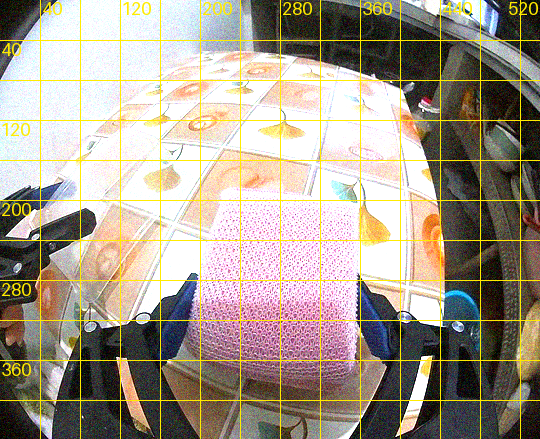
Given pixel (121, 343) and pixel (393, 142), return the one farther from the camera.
Of pixel (121, 343) and pixel (393, 142), the one with the larger depth is pixel (393, 142).

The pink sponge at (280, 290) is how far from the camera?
The pink sponge at (280, 290) lies at roughly 89 millimeters from the camera.

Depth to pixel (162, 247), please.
The range from the camera to pixel (162, 247) is 151 millimeters.

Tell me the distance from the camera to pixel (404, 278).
From the lens, pixel (404, 278) is about 133 millimeters away.

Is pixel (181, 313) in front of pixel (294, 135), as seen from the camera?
Yes

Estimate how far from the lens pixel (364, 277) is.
The photo places pixel (364, 277) at a depth of 136 millimeters.

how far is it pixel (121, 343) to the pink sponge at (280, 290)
From pixel (121, 343) to the pink sponge at (280, 290) it is 74 millimeters.

